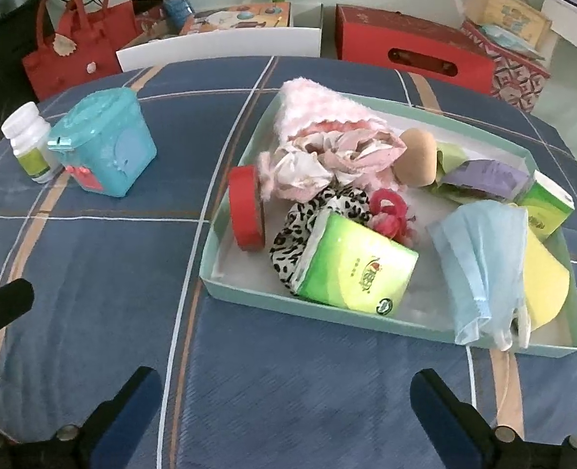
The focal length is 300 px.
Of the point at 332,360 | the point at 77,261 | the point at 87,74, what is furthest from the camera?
the point at 87,74

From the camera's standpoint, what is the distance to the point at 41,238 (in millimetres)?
235

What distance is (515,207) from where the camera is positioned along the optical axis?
6.26 inches

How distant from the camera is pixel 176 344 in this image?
17.6 cm

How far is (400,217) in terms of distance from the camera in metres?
0.186

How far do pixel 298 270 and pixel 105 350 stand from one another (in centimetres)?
14.8

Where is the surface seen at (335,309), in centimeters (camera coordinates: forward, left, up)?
(15.9, -2.6, -4.1)

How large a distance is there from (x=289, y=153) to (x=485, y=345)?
194 millimetres

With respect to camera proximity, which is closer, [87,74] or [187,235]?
[187,235]

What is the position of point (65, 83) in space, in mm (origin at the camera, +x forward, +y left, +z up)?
(511, 527, 395)

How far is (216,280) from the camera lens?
200mm

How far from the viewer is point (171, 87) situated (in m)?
0.386

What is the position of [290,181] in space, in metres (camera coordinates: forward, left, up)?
(0.204, -0.001, 0.036)

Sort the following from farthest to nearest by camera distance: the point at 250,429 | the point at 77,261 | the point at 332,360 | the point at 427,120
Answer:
the point at 427,120, the point at 77,261, the point at 332,360, the point at 250,429

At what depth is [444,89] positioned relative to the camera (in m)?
0.394

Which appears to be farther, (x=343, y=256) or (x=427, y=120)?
(x=427, y=120)

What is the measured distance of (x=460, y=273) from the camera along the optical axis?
156 mm

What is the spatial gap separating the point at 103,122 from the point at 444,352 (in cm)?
31.0

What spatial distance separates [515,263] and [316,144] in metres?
0.161

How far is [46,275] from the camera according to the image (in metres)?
0.209

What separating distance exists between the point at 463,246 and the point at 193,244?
0.190m

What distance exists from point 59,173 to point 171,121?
15.8 cm

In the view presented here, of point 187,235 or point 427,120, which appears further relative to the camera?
point 427,120
